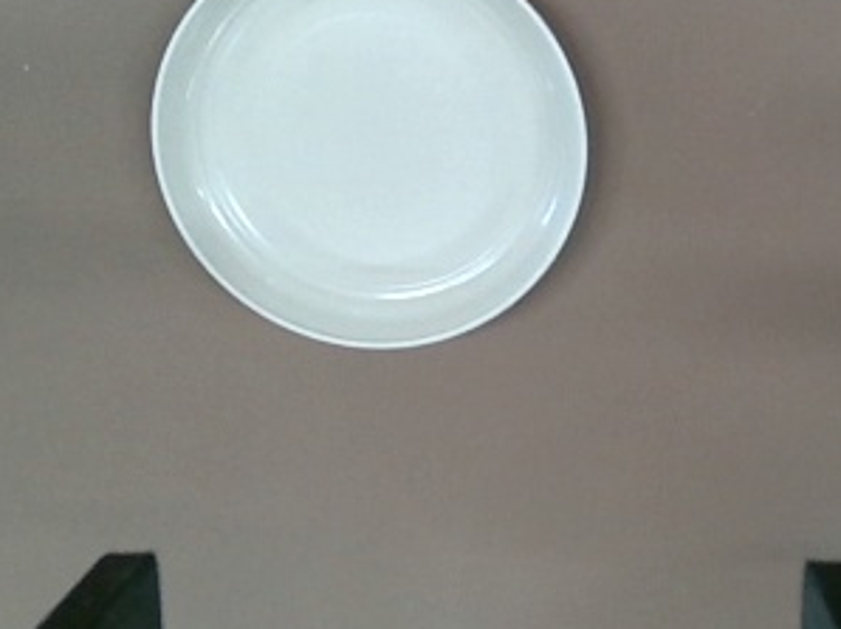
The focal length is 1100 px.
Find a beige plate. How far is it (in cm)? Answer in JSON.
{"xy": [371, 139], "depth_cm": 52.0}
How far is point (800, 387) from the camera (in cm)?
55.5
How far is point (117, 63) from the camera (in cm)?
51.8
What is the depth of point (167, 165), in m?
0.51
